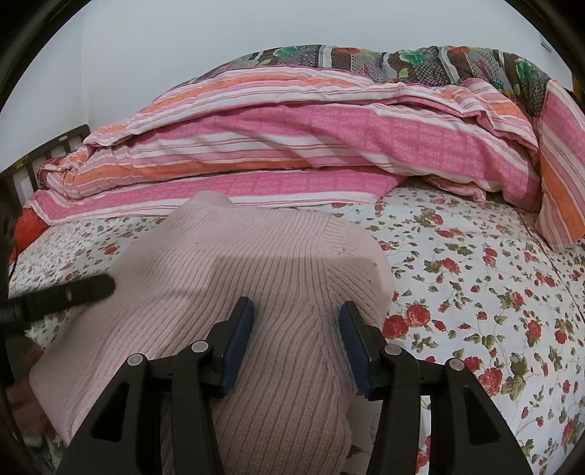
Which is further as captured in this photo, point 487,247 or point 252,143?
point 252,143

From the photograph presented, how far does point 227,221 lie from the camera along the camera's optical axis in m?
0.208

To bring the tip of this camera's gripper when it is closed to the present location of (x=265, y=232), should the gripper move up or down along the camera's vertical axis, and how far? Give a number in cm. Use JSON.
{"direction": "up", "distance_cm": 5.0}

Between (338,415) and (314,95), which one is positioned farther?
(314,95)

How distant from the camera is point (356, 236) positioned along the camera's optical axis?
0.171 meters

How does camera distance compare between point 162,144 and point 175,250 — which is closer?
point 175,250

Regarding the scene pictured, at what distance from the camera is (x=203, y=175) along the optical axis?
38.7 centimetres

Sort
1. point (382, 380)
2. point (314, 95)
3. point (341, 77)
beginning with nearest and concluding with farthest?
point (382, 380)
point (314, 95)
point (341, 77)

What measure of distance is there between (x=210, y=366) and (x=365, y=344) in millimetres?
58

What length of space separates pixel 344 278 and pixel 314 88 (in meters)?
0.294

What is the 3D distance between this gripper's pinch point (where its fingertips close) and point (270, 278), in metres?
0.027

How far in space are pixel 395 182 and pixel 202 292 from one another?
31.6 centimetres

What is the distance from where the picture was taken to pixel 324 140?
0.968 ft

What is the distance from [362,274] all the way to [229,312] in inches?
3.28

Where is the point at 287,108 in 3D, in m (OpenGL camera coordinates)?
(-0.014, 0.206, -0.284)

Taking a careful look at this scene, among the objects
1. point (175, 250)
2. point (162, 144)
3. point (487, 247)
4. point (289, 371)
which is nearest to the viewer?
point (289, 371)

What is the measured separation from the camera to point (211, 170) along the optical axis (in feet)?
1.202

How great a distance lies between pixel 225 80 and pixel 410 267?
421 millimetres

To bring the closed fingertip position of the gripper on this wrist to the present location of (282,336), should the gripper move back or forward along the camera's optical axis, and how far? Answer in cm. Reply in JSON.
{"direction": "back", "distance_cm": 2.5}

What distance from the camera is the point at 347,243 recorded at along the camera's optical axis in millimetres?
164

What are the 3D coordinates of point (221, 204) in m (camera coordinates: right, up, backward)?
(-0.088, 0.052, -0.248)

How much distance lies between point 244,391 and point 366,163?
322mm

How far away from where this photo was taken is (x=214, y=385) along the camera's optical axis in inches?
2.41

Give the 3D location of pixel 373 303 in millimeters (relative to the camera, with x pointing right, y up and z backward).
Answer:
(43, -31, -121)

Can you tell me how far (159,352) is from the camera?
9.1cm

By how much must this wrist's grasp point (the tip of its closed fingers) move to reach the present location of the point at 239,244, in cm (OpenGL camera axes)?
(-4.6, 4.0, -4.2)

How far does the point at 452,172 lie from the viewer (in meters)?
0.266
